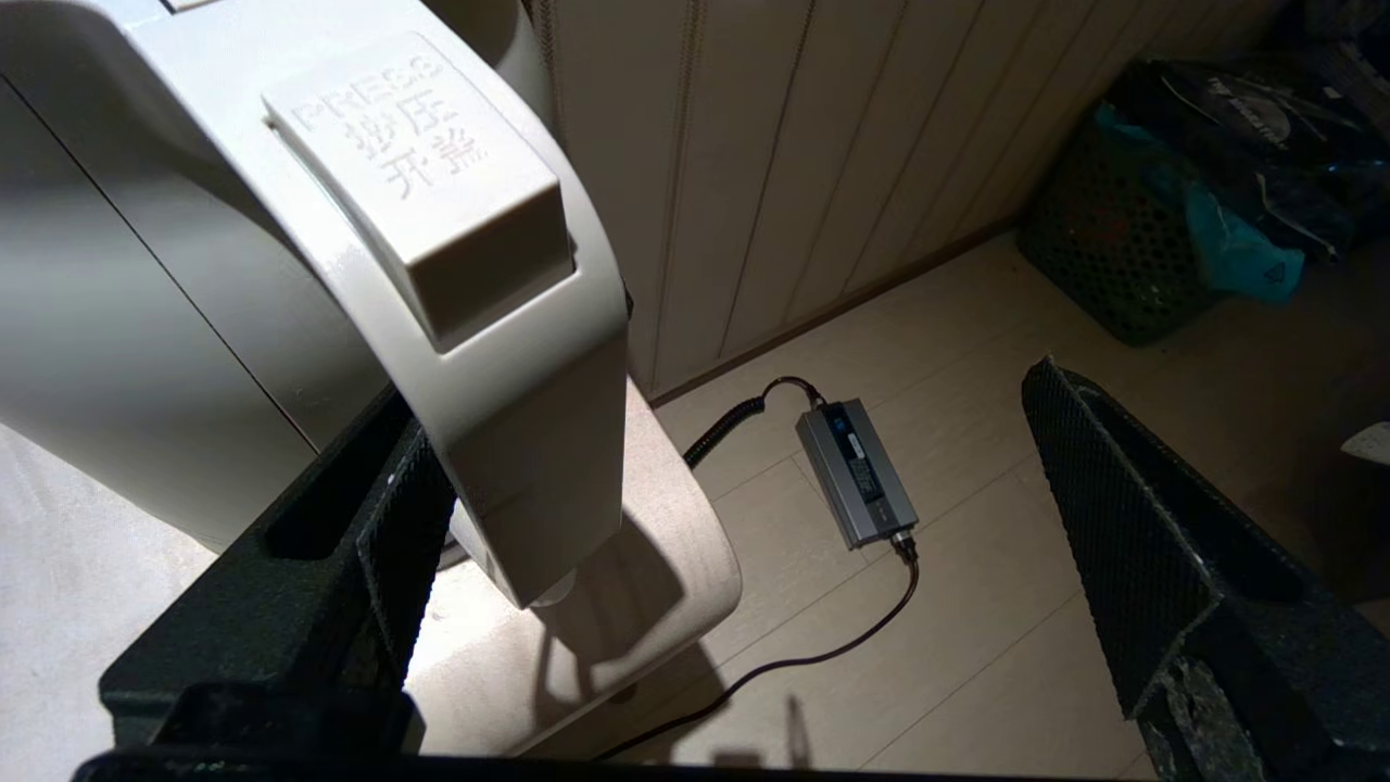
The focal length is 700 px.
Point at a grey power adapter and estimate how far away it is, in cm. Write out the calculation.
Location: (847, 454)
Edge pixels: (823, 404), (885, 538)
Apparent size = sqrt((885 - 823)^2 + (538 - 404)^2) = 148 px
Physical size: about 22.9 cm
Depth = focal length * physical size / apparent size = 700 * 22.9 / 148 = 108.3 cm
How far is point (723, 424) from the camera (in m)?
1.150
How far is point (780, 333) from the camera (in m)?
1.219
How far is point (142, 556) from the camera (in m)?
0.223
